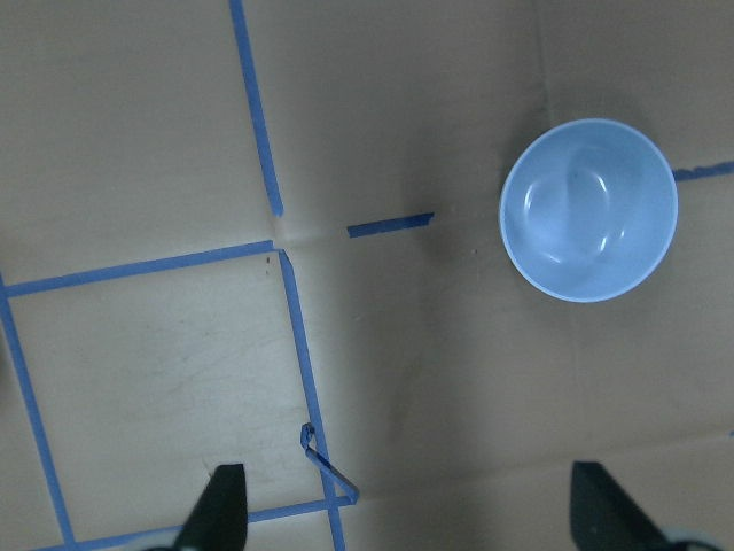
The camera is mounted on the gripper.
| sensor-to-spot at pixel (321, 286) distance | 454 mm |
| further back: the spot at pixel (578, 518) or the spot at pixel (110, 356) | The spot at pixel (110, 356) |
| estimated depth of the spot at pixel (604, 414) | 481 mm |
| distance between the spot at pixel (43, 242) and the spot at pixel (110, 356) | 109 mm |
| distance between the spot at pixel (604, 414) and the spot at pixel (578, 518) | 382 mm |
